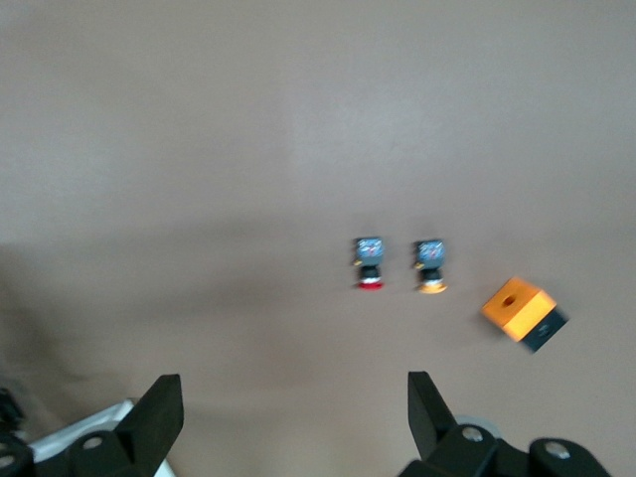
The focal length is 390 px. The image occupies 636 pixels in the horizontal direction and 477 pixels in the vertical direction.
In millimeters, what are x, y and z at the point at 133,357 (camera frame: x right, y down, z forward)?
(-296, 186, 606)

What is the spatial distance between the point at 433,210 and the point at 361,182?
0.389ft

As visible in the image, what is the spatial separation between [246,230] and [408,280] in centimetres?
26.1

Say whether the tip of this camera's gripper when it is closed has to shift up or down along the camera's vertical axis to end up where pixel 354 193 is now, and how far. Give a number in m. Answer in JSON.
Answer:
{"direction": "up", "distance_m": 0.129}

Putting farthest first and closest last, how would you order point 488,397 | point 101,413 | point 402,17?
point 488,397 → point 101,413 → point 402,17

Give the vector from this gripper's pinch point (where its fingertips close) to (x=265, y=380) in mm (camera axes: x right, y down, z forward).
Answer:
(-78, 167, 458)

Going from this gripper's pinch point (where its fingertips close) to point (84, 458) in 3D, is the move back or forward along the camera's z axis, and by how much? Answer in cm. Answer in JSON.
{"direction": "back", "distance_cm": 6.7}

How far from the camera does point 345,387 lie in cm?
63.0

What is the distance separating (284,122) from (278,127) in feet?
0.036

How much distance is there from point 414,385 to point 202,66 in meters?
0.526

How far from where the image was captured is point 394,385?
633 millimetres

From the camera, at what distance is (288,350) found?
0.614 m

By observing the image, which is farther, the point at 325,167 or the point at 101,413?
the point at 101,413

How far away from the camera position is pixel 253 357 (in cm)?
61.4

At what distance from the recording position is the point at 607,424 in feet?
2.170

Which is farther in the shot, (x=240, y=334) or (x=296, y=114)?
(x=240, y=334)

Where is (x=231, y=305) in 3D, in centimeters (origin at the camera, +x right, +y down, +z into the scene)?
(-13.8, 10.2, 59.6)

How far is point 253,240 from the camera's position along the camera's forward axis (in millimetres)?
579

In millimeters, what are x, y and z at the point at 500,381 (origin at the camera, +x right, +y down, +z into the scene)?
(301, 236, 639)

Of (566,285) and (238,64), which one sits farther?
(566,285)

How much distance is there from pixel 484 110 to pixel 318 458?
62.0 centimetres

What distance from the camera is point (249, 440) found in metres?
0.642

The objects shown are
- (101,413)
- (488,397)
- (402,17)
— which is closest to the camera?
(402,17)

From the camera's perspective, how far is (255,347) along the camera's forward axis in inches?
24.05

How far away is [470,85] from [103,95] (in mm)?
519

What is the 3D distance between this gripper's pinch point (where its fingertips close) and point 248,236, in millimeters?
430

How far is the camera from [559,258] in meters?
0.603
